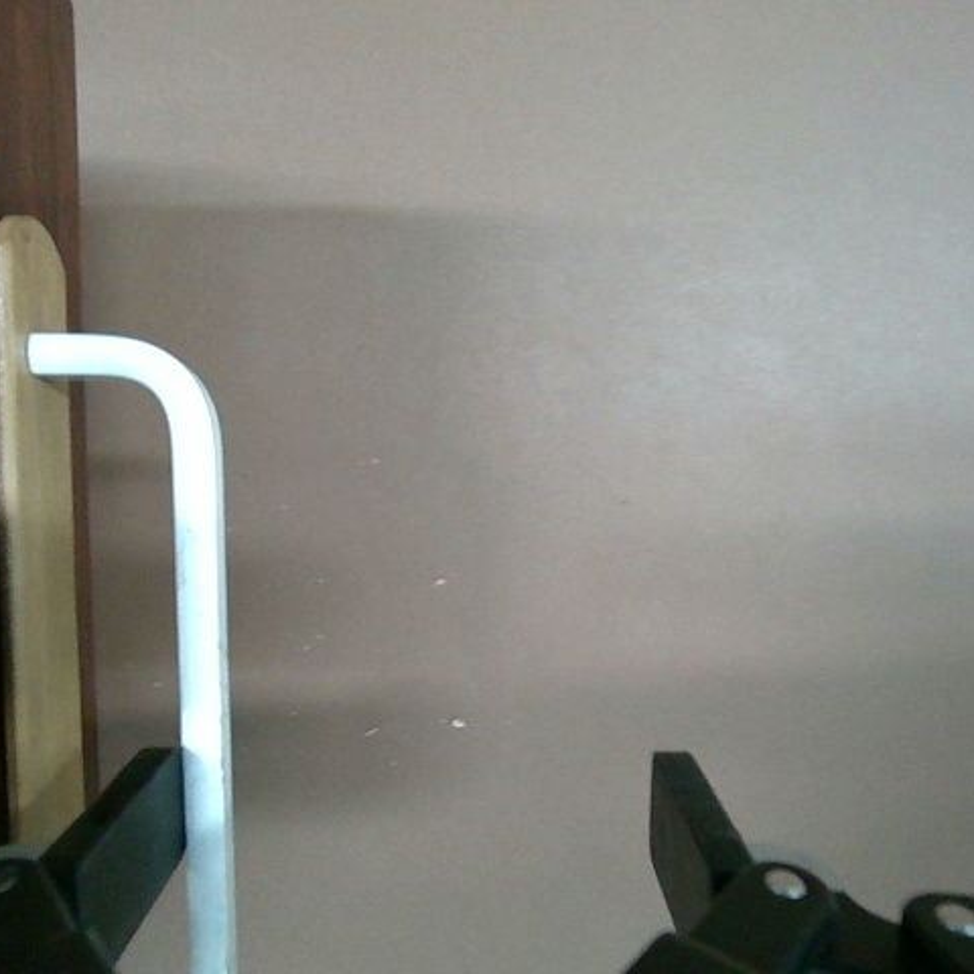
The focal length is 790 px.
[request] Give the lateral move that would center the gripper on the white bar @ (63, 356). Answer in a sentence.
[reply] The TCP must translate sideways to align with the white bar @ (63, 356), by 6.2cm to the left.
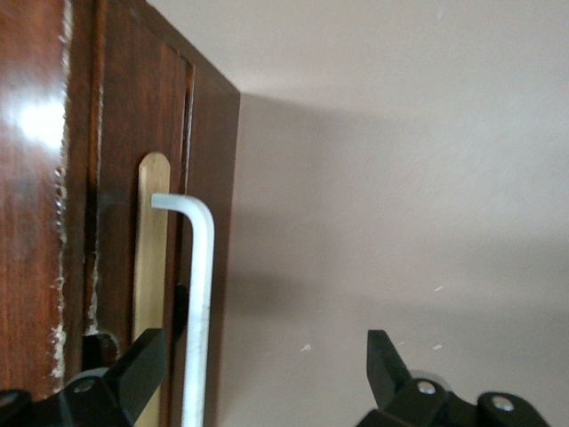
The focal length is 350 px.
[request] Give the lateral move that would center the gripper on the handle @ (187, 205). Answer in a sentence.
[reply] The TCP must translate sideways to align with the handle @ (187, 205), by 4.1cm to the left.
